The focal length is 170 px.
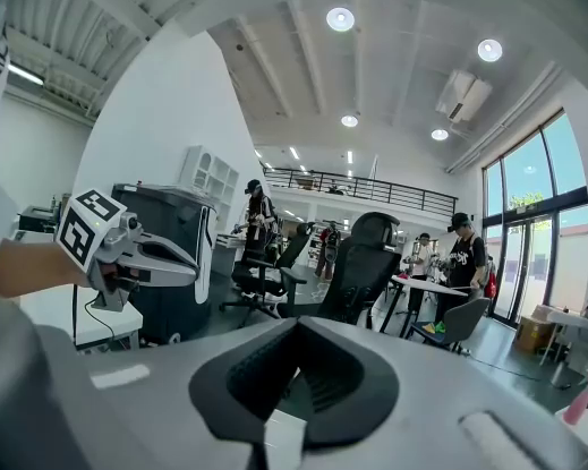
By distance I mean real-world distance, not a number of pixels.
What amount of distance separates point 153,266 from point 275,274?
5.085 feet

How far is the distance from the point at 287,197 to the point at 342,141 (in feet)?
8.910

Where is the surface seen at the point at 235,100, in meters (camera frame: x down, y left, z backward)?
(-2.444, 1.086, -2.544)

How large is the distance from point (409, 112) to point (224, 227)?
602.3 centimetres

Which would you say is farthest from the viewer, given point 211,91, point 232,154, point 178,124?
point 232,154

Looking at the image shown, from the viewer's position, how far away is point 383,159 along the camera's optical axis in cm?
502.0

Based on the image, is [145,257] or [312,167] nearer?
[145,257]

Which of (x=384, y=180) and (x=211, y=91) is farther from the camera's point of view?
(x=384, y=180)

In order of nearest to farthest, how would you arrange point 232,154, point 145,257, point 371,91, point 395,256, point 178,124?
point 145,257, point 395,256, point 178,124, point 232,154, point 371,91

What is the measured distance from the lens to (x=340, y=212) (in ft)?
18.060

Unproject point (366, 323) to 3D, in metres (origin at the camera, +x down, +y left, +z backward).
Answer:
(0.491, -0.398, -0.839)

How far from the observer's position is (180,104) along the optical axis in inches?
66.76

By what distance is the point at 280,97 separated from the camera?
474.7cm

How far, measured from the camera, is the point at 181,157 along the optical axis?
201.3 centimetres

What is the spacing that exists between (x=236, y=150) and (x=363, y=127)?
448.4cm

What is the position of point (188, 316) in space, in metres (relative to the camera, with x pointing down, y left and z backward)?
(0.584, 0.757, -1.053)

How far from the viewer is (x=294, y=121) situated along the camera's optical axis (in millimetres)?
5476

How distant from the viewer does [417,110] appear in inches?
145.33

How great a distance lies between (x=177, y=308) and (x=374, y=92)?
6260 mm

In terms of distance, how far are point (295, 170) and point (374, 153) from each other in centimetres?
280.4

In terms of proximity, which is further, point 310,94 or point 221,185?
point 310,94

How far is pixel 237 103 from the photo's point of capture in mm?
2619

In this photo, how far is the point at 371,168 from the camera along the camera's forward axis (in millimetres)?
5267
